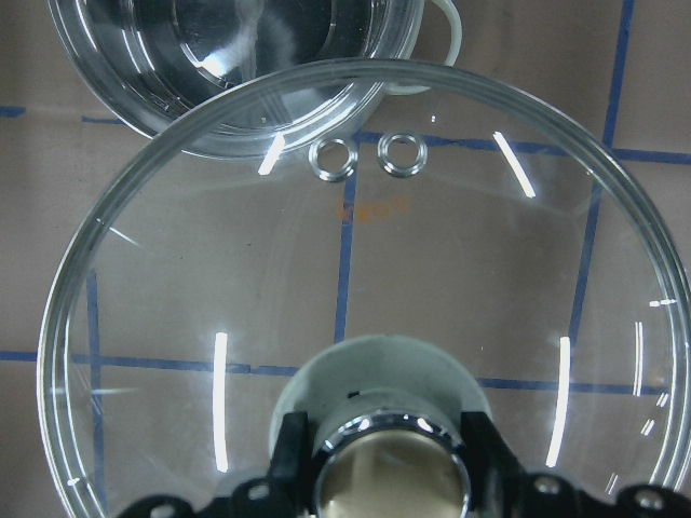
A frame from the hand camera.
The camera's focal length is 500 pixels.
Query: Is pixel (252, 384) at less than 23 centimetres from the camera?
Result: no
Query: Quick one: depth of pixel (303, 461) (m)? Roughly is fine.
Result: ~0.14 metres
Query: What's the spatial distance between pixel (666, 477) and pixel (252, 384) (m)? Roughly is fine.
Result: ~0.36 metres
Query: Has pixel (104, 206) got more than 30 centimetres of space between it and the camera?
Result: no
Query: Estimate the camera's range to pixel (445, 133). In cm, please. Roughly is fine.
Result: ~47 centimetres
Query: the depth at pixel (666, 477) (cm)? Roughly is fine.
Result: ~21 centimetres
